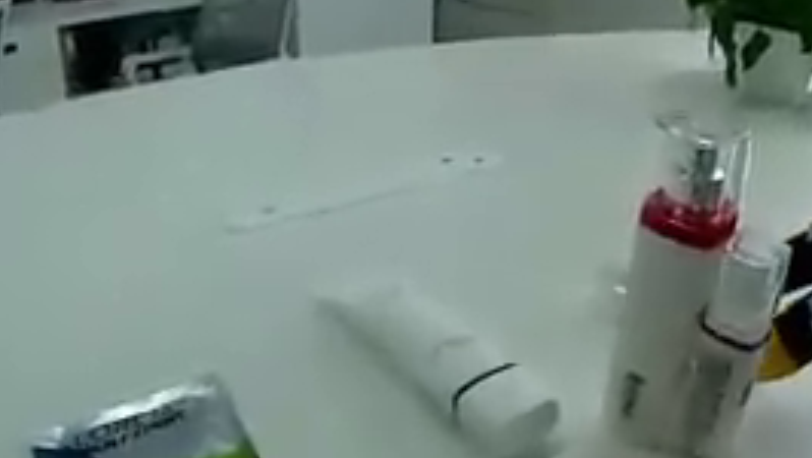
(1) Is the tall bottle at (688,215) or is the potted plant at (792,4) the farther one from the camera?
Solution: The potted plant.
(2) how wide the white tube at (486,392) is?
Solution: About 0.043 m.
